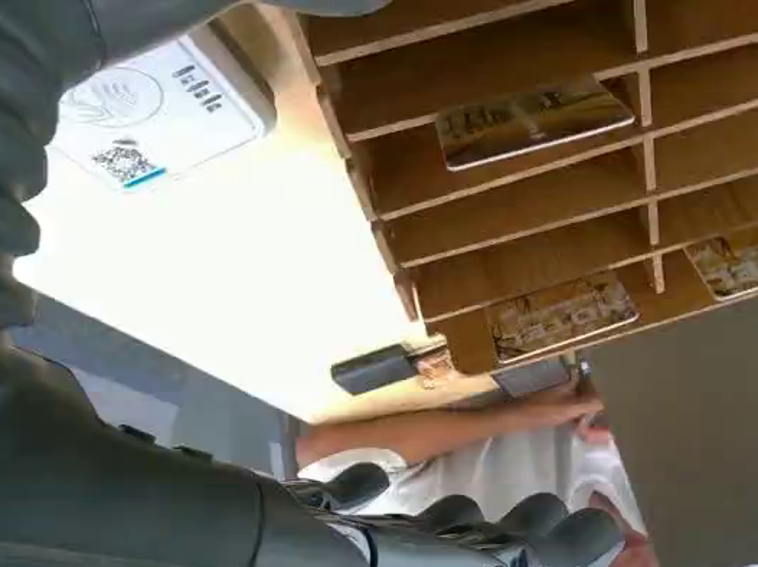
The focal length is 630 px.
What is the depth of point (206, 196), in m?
0.330
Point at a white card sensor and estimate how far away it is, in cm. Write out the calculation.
Location: (157, 110)
Edge pixels: (66, 155), (249, 73)
Apparent span = sqrt((249 - 66)^2 + (155 - 73)^2) = 201 px
True span: about 8.5 cm
Depth = focal length * true span / apparent span = 630 * 8.5 / 201 = 26.6 cm
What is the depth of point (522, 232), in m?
0.238
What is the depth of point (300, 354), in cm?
53.4
